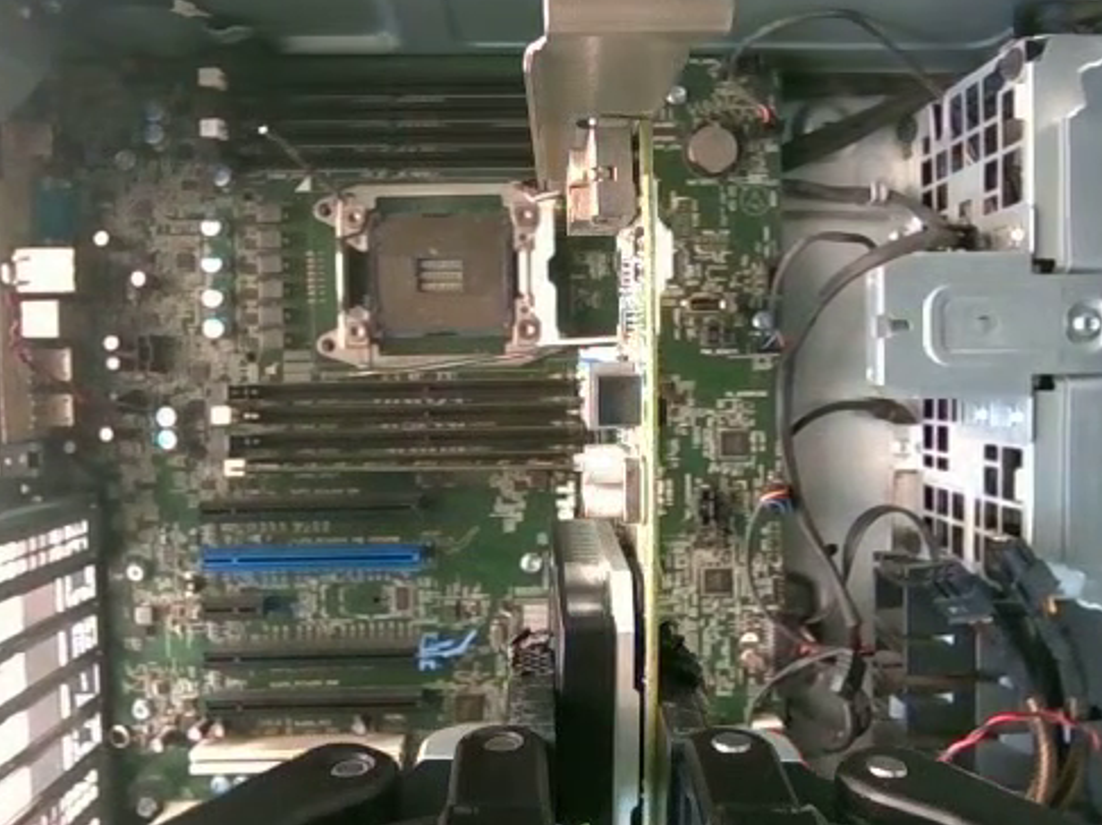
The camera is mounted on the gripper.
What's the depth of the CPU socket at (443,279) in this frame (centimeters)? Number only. 36.9
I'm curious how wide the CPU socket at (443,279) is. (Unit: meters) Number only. 0.086
